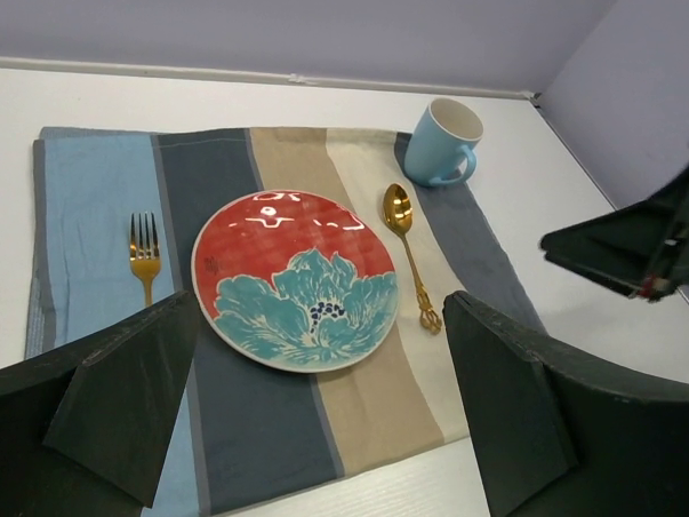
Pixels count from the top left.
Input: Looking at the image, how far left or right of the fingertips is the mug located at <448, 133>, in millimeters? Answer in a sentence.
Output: The TCP must translate sideways to align with the mug located at <448, 133>, by 140 millimeters to the right.
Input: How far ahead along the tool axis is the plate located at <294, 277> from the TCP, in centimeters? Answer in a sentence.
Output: Projected onto the approach axis, the distance from the fingertips to the plate located at <294, 277> comes to 18.9 centimeters.
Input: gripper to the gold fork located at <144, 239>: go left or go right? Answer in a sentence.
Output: To reach the gold fork located at <144, 239>, the hand has to go left.
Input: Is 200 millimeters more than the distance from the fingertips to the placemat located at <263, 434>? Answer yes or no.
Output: No
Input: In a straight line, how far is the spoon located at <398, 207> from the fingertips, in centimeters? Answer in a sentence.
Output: The spoon located at <398, 207> is located 41.8 centimeters from the end effector's fingertips.
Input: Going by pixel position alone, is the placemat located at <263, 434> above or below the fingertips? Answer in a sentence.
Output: In the image, the placemat located at <263, 434> is below the fingertips.
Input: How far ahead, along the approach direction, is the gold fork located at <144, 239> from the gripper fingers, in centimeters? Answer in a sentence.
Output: Projected onto the approach axis, the distance from the fingertips to the gold fork located at <144, 239> comes to 20.0 centimeters.
